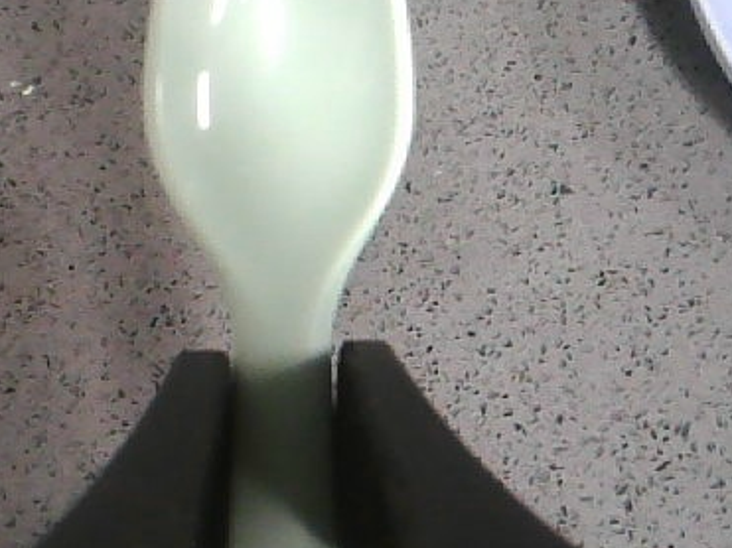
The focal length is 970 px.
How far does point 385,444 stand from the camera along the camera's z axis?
3.69 inches

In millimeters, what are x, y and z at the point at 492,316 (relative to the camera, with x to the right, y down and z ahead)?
(34, 11, 269)

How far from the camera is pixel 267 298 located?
0.12m

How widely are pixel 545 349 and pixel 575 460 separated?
1.12 inches

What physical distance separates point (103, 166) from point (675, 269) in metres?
0.16

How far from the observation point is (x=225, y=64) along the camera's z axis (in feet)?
0.38

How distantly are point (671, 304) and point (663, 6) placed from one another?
0.09 metres

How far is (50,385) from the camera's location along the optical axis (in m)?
0.26

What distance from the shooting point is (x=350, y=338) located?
0.871 ft

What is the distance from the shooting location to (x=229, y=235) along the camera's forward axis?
11.9 cm

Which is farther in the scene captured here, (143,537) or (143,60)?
(143,60)

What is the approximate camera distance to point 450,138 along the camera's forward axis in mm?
278

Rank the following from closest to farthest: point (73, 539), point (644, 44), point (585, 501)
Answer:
1. point (73, 539)
2. point (585, 501)
3. point (644, 44)

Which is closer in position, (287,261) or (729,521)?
(287,261)

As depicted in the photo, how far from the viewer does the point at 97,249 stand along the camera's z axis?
26.6cm

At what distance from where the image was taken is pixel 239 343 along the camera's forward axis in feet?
0.38

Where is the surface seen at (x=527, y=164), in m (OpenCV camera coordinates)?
(0.046, -0.031, 0.278)

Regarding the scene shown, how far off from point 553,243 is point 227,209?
17.0 centimetres

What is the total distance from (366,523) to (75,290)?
0.18 meters

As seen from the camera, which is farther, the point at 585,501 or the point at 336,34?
the point at 585,501

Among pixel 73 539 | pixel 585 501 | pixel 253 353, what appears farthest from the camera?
pixel 585 501

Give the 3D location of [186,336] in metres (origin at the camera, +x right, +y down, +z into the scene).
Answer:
(-0.049, 0.017, 0.263)

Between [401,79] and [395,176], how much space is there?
1.2 centimetres
